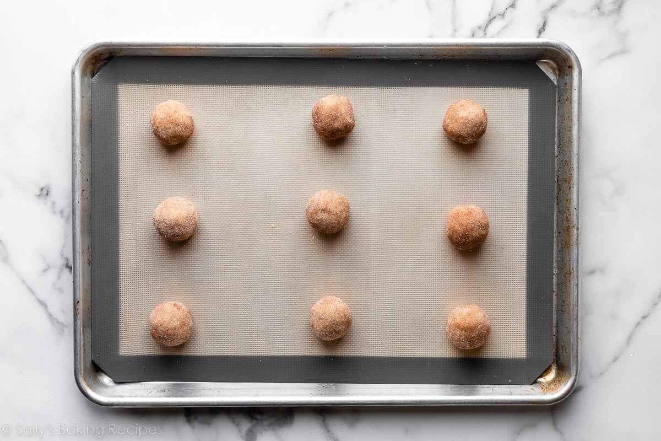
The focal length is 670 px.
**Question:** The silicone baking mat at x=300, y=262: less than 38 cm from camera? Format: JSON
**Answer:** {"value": false}

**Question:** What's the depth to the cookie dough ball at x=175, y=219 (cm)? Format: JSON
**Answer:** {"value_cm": 59}

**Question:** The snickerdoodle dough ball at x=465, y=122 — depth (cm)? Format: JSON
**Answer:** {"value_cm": 59}

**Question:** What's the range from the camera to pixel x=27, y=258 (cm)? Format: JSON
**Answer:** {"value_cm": 62}

